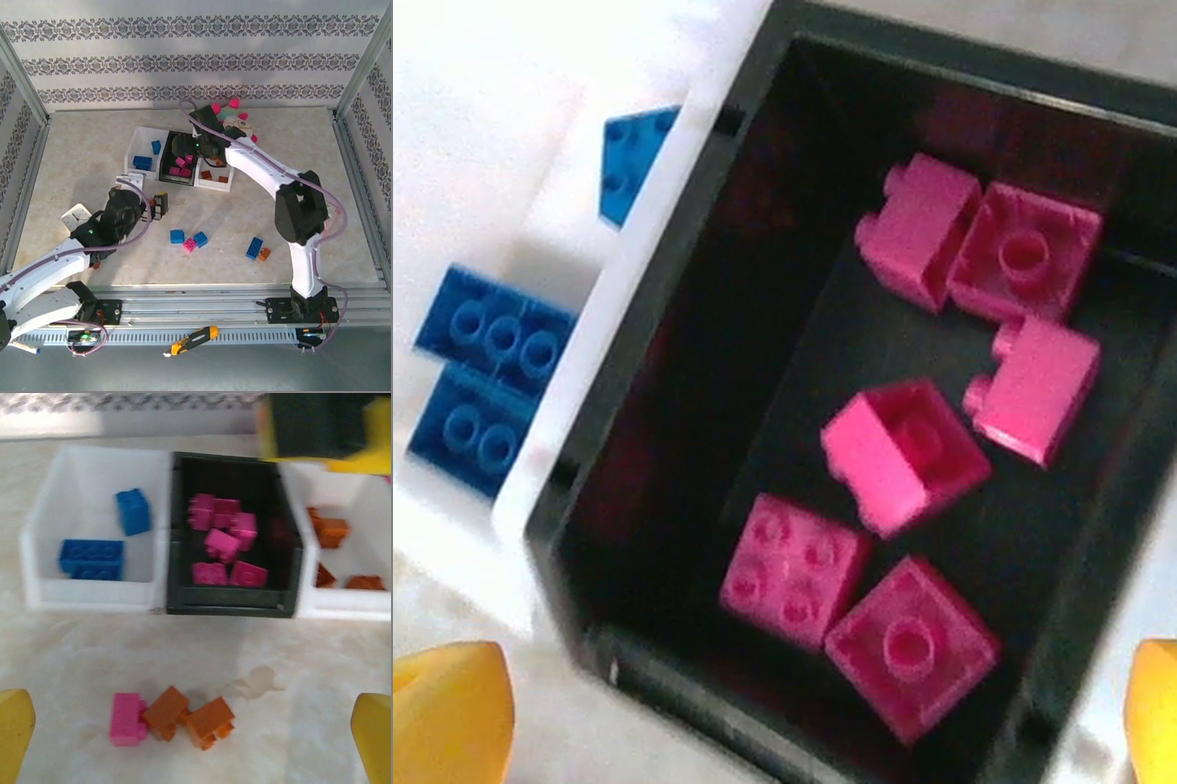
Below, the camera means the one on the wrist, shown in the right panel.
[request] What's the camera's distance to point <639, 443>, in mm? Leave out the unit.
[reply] 199
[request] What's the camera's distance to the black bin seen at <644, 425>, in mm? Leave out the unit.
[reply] 198
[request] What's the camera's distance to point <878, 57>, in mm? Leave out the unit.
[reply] 181
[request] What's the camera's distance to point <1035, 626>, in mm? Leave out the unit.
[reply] 219
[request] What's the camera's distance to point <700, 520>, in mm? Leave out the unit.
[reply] 242
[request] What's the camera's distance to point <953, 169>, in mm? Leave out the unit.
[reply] 218
